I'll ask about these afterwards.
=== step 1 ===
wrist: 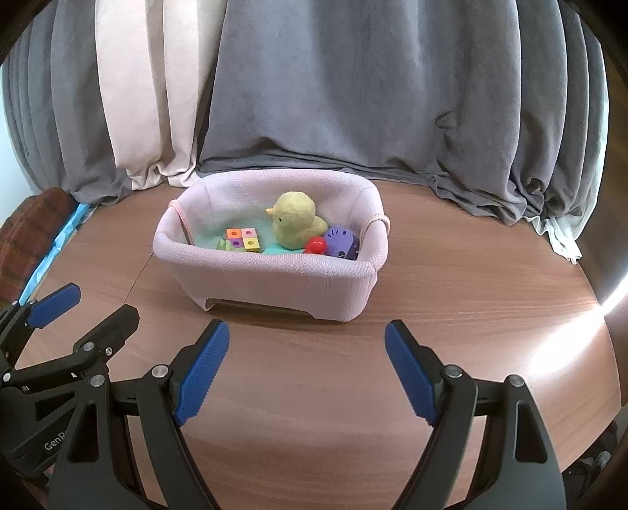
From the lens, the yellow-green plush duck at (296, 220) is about 25.0 centimeters away.
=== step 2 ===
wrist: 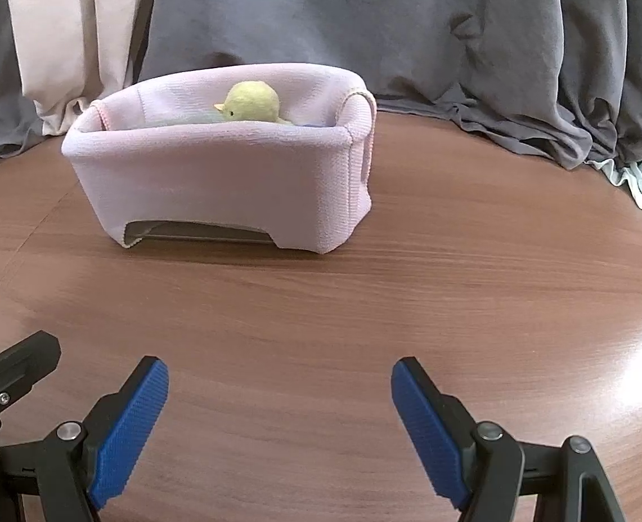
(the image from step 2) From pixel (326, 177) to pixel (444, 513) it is 20.5 centimeters.
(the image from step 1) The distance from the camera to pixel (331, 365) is 23.1 centimeters.
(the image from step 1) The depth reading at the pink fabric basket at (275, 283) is 20.5 centimeters.
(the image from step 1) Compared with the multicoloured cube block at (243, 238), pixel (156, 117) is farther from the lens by 6.4 centimeters.
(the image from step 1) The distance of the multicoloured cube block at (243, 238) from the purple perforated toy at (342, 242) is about 13.1 centimeters.
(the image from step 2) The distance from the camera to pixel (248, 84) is 24.8 centimeters.
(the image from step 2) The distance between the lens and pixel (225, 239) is 26.7 centimeters.
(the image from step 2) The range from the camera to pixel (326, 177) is 20.9 centimeters.
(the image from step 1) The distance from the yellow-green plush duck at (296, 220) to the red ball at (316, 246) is 3.4 centimeters.
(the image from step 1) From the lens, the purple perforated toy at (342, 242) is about 25.7 centimeters away.
